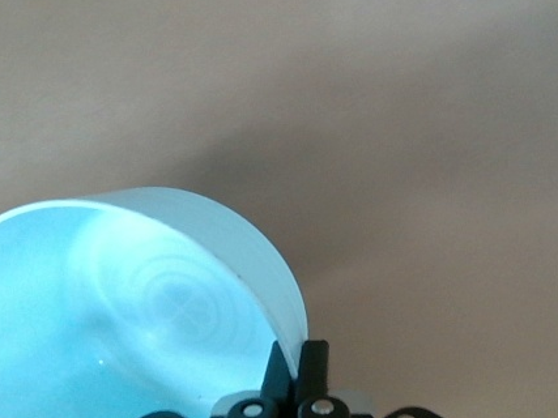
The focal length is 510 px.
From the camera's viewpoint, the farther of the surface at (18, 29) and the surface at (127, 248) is the surface at (18, 29).
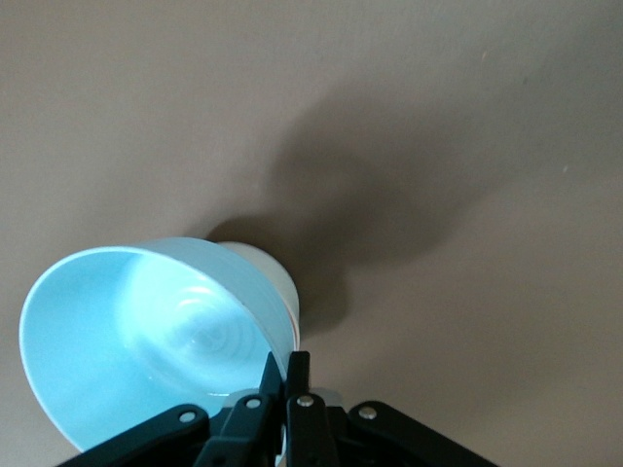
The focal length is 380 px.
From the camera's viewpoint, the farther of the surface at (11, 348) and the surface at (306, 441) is the surface at (11, 348).
